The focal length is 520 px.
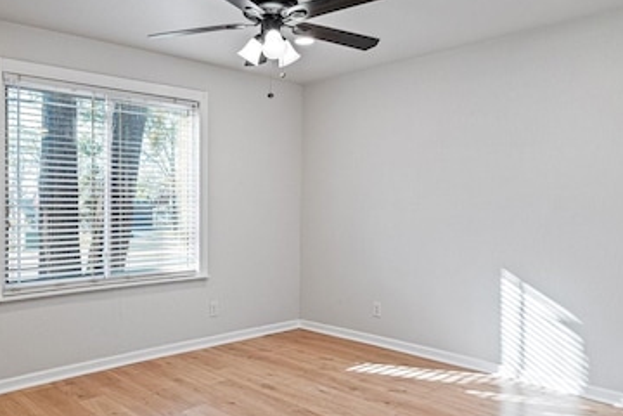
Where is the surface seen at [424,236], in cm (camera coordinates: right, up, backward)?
(94, -24, -456)

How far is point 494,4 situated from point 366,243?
2.33m

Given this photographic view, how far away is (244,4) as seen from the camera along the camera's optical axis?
8.25ft

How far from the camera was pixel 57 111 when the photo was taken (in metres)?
3.62

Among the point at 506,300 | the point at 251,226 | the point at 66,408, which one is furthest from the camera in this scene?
the point at 251,226

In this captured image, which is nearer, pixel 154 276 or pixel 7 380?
pixel 7 380

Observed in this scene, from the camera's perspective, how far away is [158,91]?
13.8 ft

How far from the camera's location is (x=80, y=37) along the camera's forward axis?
12.2ft

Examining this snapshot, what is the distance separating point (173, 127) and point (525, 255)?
294cm

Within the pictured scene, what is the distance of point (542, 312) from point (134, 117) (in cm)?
340

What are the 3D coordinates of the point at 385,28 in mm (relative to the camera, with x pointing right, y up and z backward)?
(510, 1289, -3811)

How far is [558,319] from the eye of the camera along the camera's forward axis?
3816 millimetres

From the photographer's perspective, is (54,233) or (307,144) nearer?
(54,233)

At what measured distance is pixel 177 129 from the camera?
440cm

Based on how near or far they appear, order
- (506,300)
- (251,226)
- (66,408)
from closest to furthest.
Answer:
(66,408)
(506,300)
(251,226)

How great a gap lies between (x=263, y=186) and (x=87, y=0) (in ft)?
8.04

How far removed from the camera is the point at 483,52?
4186 mm

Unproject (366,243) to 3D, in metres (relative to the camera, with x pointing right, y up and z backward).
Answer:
(0.49, -0.33, -4.97)

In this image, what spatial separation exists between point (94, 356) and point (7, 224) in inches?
47.0

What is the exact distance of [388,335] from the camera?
4.79m

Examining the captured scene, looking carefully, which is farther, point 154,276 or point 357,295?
point 357,295

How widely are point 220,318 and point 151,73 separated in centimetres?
224

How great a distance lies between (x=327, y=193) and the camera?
5.27m
